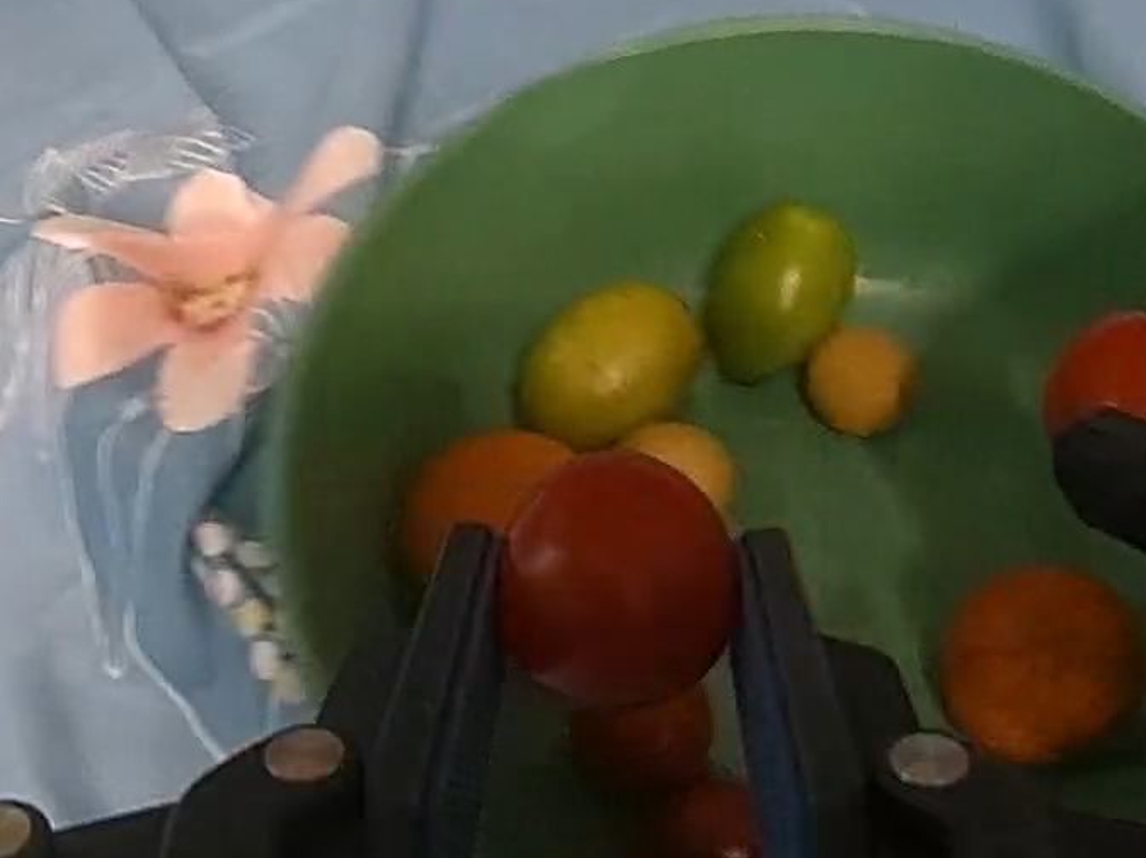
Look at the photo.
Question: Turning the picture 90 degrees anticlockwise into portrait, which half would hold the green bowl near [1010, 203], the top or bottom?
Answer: Top.

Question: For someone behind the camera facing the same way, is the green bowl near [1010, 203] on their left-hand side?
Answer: No.

